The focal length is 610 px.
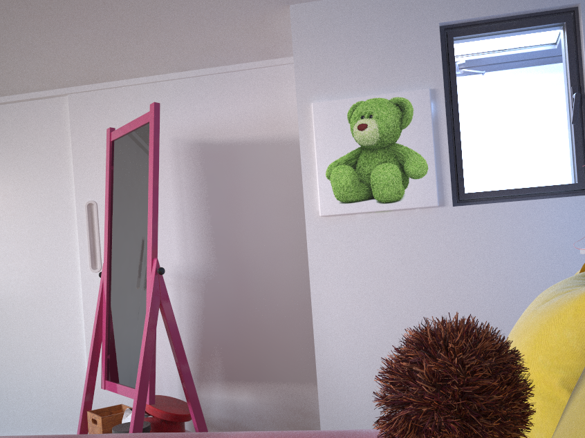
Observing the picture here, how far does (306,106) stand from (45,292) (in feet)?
5.35

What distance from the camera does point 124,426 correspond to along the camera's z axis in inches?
89.5

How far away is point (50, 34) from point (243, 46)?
0.80m

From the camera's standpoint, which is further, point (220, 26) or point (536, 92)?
point (220, 26)

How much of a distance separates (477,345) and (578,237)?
1.79 m

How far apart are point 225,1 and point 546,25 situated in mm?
1210

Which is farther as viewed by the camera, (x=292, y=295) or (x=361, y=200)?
(x=292, y=295)

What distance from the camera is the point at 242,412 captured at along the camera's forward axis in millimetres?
2787

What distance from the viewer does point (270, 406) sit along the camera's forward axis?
9.07 ft

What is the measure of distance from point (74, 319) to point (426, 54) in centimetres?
204

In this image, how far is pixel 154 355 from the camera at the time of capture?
2254 mm

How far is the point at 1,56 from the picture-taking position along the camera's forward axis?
2748 millimetres

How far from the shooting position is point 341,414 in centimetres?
234

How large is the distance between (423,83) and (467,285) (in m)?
0.78

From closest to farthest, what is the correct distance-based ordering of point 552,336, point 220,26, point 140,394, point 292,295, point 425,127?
point 552,336 → point 140,394 → point 425,127 → point 220,26 → point 292,295

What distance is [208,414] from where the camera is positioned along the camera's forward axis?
282 cm

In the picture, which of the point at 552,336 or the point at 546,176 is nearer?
the point at 552,336

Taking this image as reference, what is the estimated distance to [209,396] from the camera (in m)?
2.82

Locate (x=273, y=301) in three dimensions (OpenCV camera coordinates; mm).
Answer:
(-87, 378, 2784)

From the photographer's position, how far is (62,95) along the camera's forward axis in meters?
3.05

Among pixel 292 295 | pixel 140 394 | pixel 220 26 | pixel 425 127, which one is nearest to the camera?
pixel 140 394

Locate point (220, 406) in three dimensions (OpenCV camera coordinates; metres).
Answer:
(-0.33, 0.87, 2.81)

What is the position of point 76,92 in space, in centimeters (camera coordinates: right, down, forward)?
(-105, -61, 302)
